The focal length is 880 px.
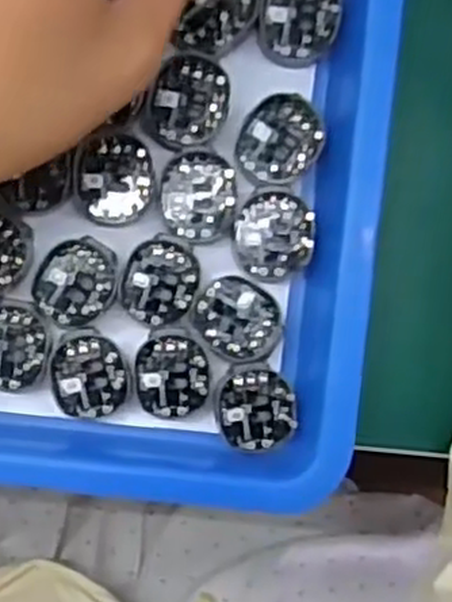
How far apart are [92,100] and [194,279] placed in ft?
0.256

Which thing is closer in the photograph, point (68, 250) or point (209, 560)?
point (68, 250)

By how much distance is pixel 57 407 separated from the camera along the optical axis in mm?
276

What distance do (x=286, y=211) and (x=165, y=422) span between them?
3.05 inches

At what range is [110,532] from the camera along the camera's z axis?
0.484 metres

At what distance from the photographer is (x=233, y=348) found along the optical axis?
0.283 m

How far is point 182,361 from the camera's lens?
0.282 metres

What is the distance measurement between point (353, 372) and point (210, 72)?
10.5 cm

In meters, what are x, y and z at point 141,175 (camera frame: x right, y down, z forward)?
(-0.027, -0.040, 0.283)

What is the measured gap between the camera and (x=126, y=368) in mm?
280

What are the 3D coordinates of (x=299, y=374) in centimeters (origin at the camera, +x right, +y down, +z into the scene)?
(2.4, 2.4, 28.7)

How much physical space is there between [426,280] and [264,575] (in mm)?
211

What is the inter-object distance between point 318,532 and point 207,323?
23.2cm

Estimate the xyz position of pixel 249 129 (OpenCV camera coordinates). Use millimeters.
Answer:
(7, -54, 285)

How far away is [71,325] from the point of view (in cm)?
27.9

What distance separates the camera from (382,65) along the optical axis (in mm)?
274

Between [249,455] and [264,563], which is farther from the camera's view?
[264,563]

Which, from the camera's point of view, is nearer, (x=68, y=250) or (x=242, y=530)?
(x=68, y=250)

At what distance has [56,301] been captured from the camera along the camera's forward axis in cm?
27.8

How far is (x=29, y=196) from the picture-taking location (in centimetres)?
27.9

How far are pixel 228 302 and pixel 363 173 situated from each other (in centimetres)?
5.7
